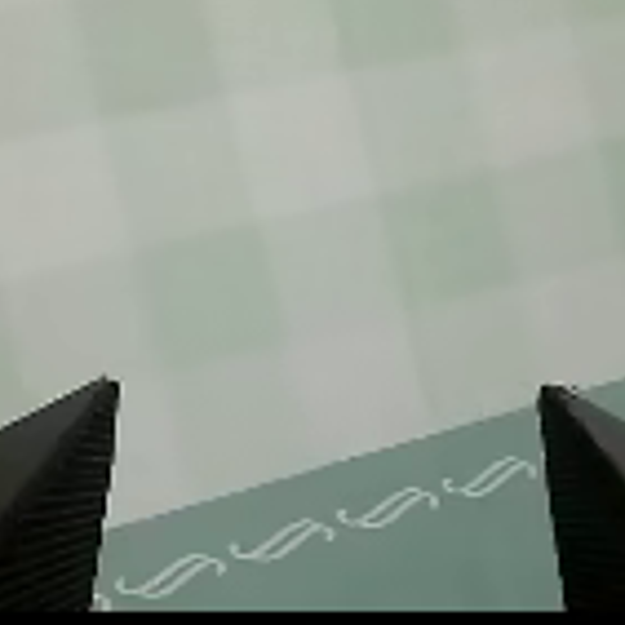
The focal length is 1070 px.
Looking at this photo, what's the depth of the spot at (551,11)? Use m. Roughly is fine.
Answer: 0.35 m
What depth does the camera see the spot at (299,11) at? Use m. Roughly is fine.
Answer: 0.33 m
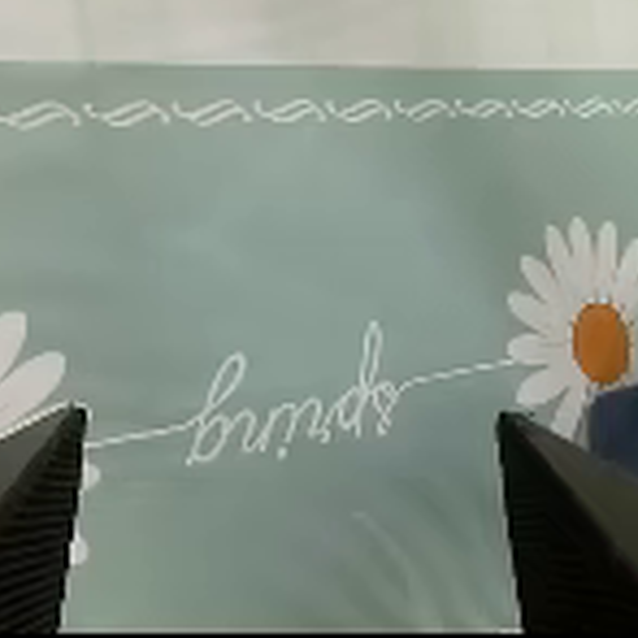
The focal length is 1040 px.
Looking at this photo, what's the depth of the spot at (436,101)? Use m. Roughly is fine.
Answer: 0.46 m
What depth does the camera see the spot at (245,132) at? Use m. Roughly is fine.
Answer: 0.40 m
